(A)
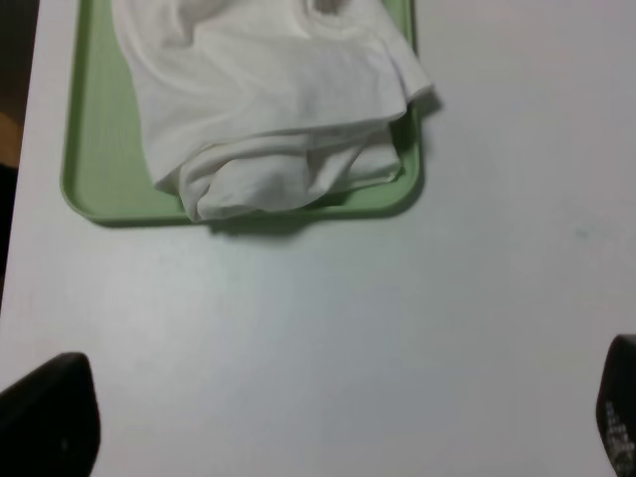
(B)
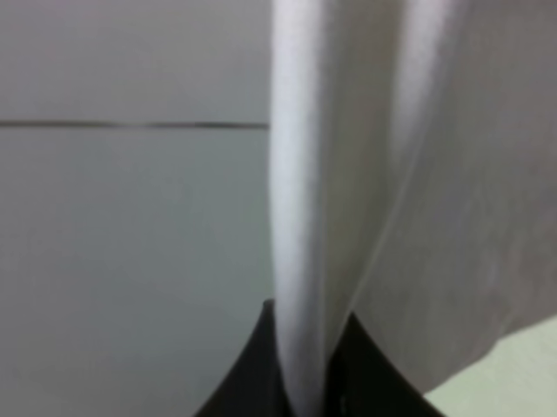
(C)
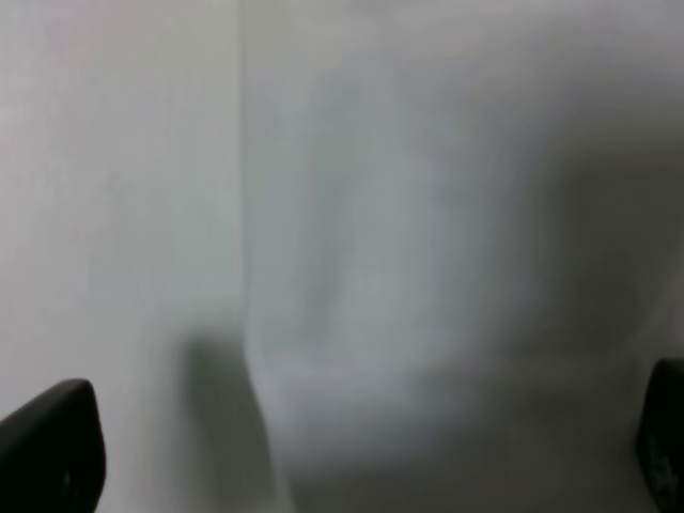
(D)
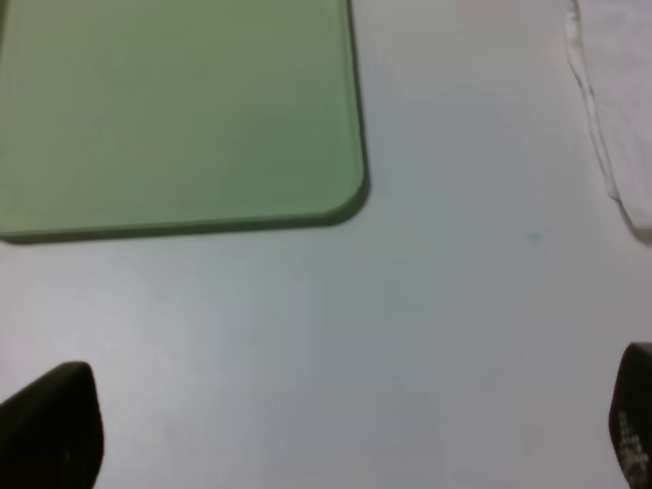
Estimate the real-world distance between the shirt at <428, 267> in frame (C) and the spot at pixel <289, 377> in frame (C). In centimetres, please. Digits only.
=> 4.0
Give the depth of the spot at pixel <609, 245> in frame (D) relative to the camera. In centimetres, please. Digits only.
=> 40.8
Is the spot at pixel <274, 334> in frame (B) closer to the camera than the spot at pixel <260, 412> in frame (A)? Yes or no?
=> Yes.
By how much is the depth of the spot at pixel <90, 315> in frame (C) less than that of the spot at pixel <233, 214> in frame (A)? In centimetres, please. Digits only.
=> 26.2
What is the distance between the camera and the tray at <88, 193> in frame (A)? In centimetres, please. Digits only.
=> 44.4
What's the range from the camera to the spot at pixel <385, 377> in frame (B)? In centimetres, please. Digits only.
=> 8.9
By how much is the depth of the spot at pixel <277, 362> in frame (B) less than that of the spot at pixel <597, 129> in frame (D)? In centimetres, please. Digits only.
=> 33.7
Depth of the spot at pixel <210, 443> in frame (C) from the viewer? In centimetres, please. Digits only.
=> 15.2
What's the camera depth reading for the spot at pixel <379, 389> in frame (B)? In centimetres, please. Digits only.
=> 8.6
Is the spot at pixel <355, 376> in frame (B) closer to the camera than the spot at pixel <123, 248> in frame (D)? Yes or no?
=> Yes.
